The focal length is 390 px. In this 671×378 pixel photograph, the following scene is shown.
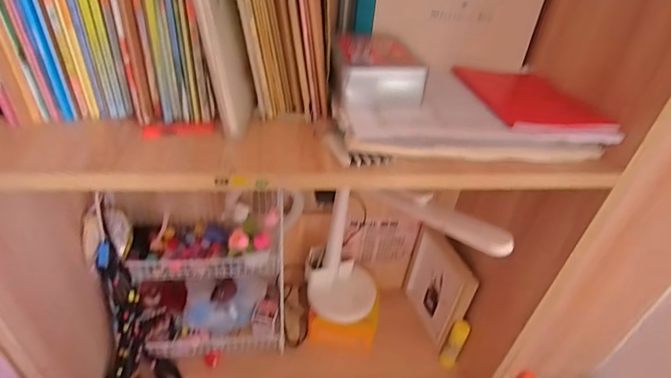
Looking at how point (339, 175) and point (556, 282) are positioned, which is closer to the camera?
point (339, 175)

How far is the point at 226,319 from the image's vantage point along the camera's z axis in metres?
0.733

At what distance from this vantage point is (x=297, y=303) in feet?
2.749

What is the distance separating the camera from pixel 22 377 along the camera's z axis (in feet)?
1.672

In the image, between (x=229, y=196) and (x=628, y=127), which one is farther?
(x=229, y=196)

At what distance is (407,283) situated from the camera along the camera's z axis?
3.026 ft

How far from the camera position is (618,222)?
0.479 metres

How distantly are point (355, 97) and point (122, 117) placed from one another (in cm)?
24.9

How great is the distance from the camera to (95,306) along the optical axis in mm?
652

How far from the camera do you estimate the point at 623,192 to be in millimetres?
448

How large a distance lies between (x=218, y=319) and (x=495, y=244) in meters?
0.513

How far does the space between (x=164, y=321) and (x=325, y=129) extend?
0.577 metres

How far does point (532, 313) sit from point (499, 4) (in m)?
0.440

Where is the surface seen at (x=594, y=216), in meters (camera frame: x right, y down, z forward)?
(0.311, 0.033, 0.471)

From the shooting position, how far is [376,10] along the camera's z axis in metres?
0.510

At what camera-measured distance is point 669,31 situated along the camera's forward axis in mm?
378

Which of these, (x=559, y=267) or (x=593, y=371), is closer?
(x=559, y=267)

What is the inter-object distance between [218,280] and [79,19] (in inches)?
19.69

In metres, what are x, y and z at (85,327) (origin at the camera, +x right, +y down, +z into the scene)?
(-0.403, 0.222, 0.633)

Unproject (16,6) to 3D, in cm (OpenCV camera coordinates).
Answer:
(-27.5, -15.7, 33.9)

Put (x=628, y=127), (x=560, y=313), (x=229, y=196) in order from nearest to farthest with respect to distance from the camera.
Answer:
(x=628, y=127)
(x=560, y=313)
(x=229, y=196)

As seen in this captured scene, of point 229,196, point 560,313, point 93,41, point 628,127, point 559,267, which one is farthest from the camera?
point 229,196

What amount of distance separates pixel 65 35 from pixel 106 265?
423mm
